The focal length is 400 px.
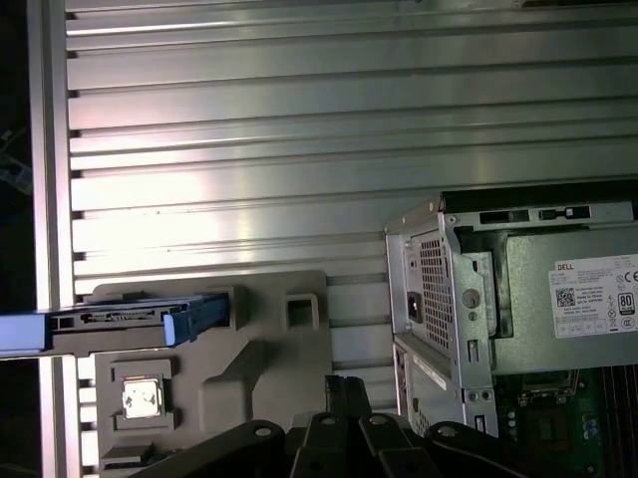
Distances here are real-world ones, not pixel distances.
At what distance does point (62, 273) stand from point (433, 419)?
0.349 meters

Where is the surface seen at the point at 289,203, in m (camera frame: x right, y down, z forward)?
(-0.028, -0.039, 0.378)

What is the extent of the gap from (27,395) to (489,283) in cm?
140.8

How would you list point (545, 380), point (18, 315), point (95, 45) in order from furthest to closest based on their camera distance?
1. point (95, 45)
2. point (545, 380)
3. point (18, 315)

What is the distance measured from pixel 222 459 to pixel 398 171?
328 mm

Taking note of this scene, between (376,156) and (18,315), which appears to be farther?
(376,156)

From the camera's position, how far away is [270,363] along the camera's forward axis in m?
0.364

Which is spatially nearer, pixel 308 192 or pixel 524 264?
pixel 524 264

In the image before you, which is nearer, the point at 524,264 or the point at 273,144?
the point at 524,264

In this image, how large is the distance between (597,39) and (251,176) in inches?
14.63

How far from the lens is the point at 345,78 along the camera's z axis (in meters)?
0.385

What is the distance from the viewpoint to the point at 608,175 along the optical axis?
38.5 cm

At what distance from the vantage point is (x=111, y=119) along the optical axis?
379 mm

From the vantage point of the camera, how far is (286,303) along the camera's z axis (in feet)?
1.080

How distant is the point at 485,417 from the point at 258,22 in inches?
15.31

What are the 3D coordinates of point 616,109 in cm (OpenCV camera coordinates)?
(29.6, -13.5, 38.8)

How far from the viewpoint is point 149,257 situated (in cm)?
37.3

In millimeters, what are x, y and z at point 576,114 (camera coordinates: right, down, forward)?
(256, -129, 387)

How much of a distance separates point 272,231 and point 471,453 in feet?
0.976

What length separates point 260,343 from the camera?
0.362 meters

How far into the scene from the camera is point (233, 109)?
382 millimetres

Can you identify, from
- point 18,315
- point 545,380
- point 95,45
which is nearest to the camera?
point 18,315

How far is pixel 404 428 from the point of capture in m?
0.115
